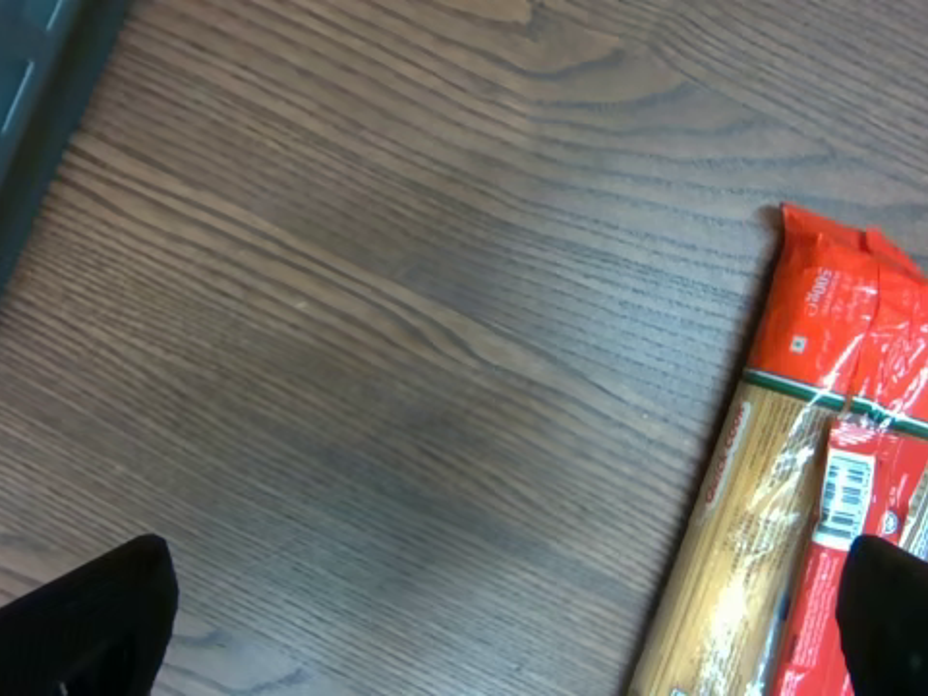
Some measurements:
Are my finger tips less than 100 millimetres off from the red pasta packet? nope
